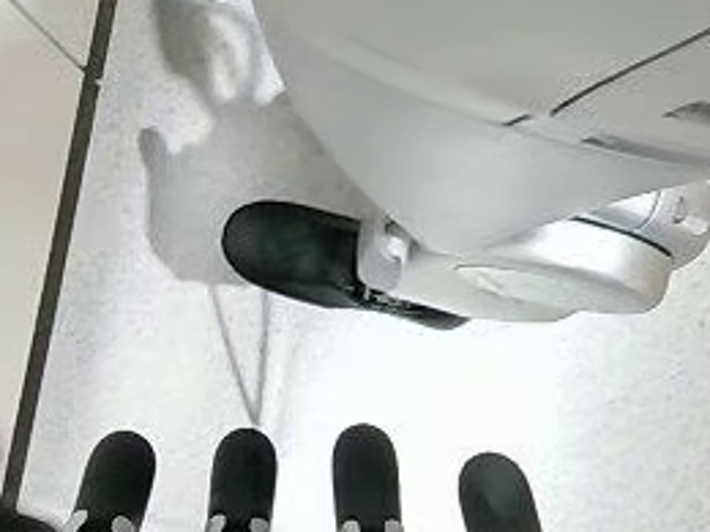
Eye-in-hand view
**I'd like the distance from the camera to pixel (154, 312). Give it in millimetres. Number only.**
600

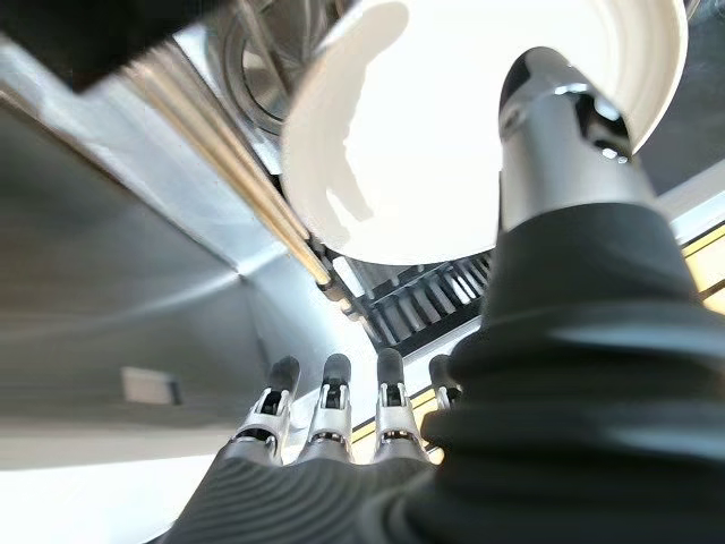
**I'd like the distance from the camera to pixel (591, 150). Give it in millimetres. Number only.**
70

